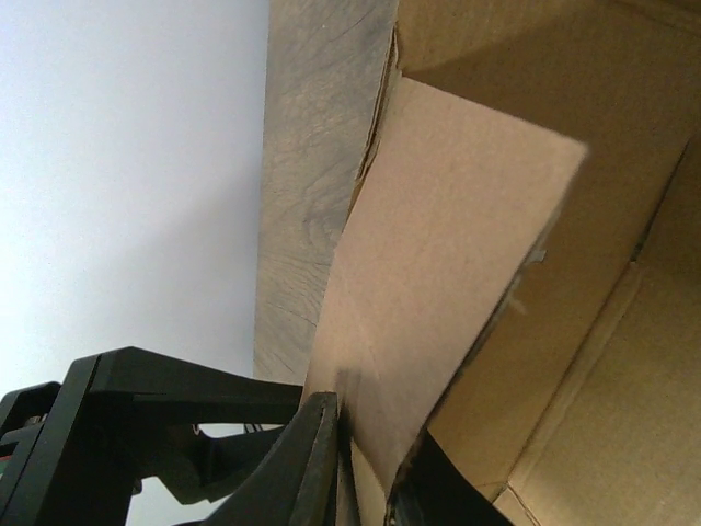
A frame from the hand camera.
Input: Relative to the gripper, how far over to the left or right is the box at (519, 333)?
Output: 58 mm to the right.
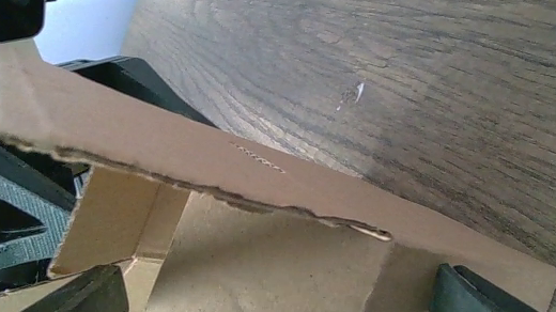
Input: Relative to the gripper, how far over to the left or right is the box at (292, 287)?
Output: 3 mm to the right.
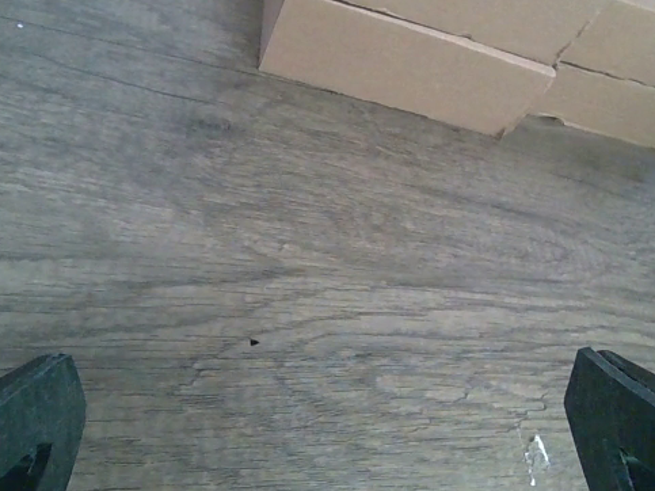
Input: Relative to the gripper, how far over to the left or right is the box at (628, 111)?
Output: 245 mm to the right.
